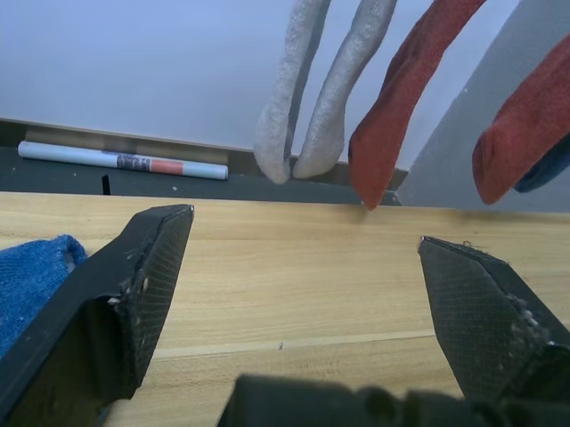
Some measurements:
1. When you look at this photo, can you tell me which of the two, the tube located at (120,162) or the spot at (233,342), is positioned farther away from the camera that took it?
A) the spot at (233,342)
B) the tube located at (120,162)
B)
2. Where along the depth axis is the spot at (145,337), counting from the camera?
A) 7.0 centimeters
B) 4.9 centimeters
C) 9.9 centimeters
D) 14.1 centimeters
A)
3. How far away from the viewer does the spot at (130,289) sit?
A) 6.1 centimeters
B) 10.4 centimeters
A)
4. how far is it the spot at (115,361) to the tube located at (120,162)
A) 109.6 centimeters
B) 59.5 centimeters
A)
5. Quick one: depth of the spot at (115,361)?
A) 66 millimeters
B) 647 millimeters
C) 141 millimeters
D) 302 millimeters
A)
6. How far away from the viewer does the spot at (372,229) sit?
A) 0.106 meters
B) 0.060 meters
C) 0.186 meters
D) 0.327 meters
D)
